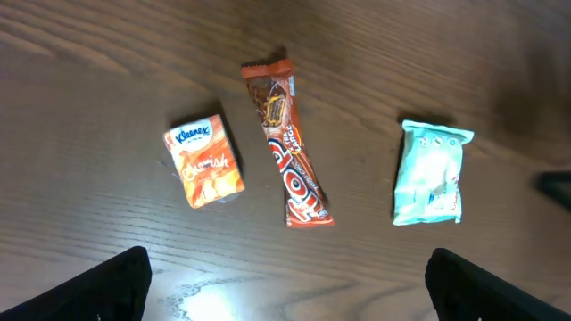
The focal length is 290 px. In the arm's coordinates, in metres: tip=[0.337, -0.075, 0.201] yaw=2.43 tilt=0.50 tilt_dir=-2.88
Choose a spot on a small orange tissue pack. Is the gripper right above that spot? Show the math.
Small orange tissue pack: pixel (197, 142)
Where the gripper would land: (229, 189)
Error right in the picture ~ -0.027 m
Error up in the picture ~ 0.042 m
Picture right, in the arm's axes = (cos(yaw), sin(yaw)) = (cos(2.43), sin(2.43)) = (-0.757, 0.653)
Picture up, in the arm's axes = (-sin(yaw), cos(yaw)) = (-0.653, -0.757)
Move = error right * picture right + error up * picture up = -0.027 * (-0.757, 0.653) + 0.042 * (-0.653, -0.757) = (-0.007, -0.049) m
New position = tip + move = (0.337, -0.075) + (-0.007, -0.049) = (0.330, -0.124) m
Length of the move = sqrt((-0.007)**2 + (-0.049)**2) = 0.049 m
Lined up (within 0.02 m)? 0.049 >= 0.02, so no
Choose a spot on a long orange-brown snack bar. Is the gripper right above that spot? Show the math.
Long orange-brown snack bar: pixel (270, 77)
Where the gripper would land: (229, 189)
Error right in the picture ~ 0.040 m
Error up in the picture ~ 0.106 m
Picture right, in the arm's axes = (cos(yaw), sin(yaw)) = (cos(2.43), sin(2.43)) = (-0.757, 0.653)
Picture up, in the arm's axes = (-sin(yaw), cos(yaw)) = (-0.653, -0.757)
Move = error right * picture right + error up * picture up = 0.040 * (-0.757, 0.653) + 0.106 * (-0.653, -0.757) = (-0.099, -0.054) m
New position = tip + move = (0.337, -0.075) + (-0.099, -0.054) = (0.238, -0.129) m
Length of the move = sqrt((-0.099)**2 + (-0.054)**2) = 0.113 m
Lined up (within 0.02 m)? 0.113 >= 0.02, so no
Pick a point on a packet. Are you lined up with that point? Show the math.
Packet: pixel (426, 191)
Where the gripper would land: (229, 189)
Error right in the picture ~ 0.226 m
Error up in the picture ~ -0.011 m
Picture right, in the arm's axes = (cos(yaw), sin(yaw)) = (cos(2.43), sin(2.43)) = (-0.757, 0.653)
Picture up, in the arm's axes = (-sin(yaw), cos(yaw)) = (-0.653, -0.757)
Move = error right * picture right + error up * picture up = 0.226 * (-0.757, 0.653) + (-0.011) * (-0.653, -0.757) = (-0.164, 0.156) m
New position = tip + move = (0.337, -0.075) + (-0.164, 0.156) = (0.173, 0.081) m
Length of the move = sqrt((-0.164)**2 + 0.156**2) = 0.226 m
Lined up (within 0.02 m)? 0.226 >= 0.02, so no
